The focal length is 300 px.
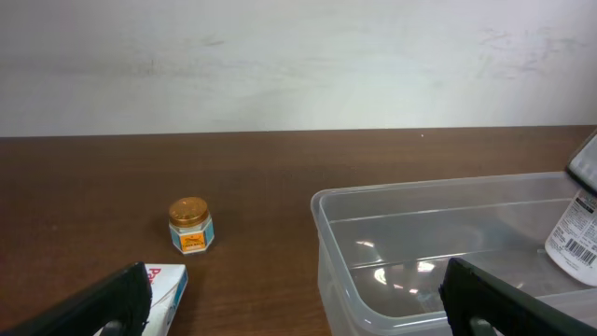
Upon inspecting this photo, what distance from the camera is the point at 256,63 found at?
561mm

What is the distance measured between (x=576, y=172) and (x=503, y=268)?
129mm

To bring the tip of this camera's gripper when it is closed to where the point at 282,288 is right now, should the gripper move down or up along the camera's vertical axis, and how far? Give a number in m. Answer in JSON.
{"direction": "down", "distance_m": 0.082}

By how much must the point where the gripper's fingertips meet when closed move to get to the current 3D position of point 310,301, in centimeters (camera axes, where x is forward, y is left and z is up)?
(18.6, -1.0, -8.9)

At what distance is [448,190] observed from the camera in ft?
0.946

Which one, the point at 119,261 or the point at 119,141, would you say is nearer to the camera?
the point at 119,261

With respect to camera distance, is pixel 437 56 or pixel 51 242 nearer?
pixel 51 242

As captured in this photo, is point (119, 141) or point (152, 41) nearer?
point (152, 41)

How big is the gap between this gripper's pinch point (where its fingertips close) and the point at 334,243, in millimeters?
117

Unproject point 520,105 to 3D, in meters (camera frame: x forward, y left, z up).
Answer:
(0.693, -0.508, 0.145)

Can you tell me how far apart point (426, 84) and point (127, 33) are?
1.878 ft

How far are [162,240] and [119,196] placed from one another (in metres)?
0.121

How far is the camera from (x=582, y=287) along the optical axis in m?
0.307

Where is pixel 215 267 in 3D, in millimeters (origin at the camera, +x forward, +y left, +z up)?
(311, 87, -101)

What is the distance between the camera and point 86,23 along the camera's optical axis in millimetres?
487

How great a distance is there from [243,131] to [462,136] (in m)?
0.462

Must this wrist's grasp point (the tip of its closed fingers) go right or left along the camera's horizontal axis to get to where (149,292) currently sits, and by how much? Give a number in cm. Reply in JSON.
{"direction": "left", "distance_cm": 4.7}

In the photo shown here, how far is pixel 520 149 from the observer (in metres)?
0.598

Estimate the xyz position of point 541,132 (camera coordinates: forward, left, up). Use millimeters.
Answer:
(692, -558, 85)

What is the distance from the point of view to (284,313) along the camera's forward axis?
269 millimetres

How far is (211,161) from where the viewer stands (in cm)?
50.7

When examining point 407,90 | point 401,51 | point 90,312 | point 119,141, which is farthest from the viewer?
point 407,90

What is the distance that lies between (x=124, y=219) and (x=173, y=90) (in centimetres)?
28.2

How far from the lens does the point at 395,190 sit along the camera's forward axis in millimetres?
274

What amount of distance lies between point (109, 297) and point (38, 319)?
0.015 m

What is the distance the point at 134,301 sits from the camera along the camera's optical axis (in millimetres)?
86

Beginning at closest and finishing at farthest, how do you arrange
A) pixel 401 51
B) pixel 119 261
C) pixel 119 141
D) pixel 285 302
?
1. pixel 285 302
2. pixel 119 261
3. pixel 119 141
4. pixel 401 51
